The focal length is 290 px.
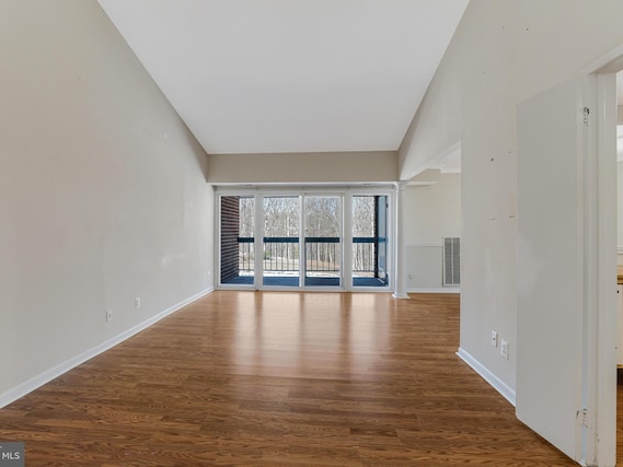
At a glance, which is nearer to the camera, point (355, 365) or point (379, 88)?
point (355, 365)

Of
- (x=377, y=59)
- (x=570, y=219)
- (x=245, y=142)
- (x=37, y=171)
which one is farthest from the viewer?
(x=245, y=142)

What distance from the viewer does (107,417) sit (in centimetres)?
183

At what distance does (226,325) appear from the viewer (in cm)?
373

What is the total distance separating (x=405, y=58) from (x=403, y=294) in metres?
3.90

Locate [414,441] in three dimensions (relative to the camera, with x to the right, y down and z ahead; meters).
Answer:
(0.60, 1.22, 1.71)

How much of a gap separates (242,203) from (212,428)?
485 centimetres

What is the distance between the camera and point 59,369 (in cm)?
235

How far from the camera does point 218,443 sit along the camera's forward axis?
1.63 meters

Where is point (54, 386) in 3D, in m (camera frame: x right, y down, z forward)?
(-2.04, 1.21, 2.18)

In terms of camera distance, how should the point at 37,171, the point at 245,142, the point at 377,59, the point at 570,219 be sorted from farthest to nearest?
the point at 245,142
the point at 377,59
the point at 37,171
the point at 570,219

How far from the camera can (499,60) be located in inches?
90.3

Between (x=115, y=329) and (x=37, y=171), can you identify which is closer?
(x=37, y=171)

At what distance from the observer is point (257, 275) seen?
6.00 meters

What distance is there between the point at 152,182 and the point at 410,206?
4.74 meters

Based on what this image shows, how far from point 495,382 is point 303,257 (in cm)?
410

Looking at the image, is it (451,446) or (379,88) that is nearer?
(451,446)

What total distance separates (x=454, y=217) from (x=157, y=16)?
574 cm

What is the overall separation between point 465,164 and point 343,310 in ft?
9.02

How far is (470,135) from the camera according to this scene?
9.01 feet

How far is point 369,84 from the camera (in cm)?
383

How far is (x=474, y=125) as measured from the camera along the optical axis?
2661 mm

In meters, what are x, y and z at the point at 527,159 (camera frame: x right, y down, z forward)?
(1.38, -0.48, 1.91)
